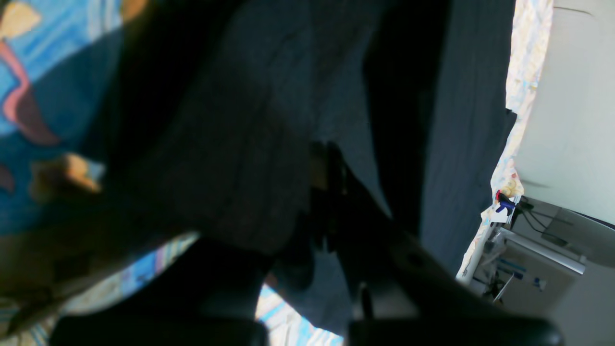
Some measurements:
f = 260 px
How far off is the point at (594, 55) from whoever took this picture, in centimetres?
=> 63.0 cm.
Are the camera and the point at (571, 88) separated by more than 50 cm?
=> Yep.
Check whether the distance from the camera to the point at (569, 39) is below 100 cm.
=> Yep.
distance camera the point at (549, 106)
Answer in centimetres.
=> 75.0 cm.
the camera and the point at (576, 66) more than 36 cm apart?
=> Yep.
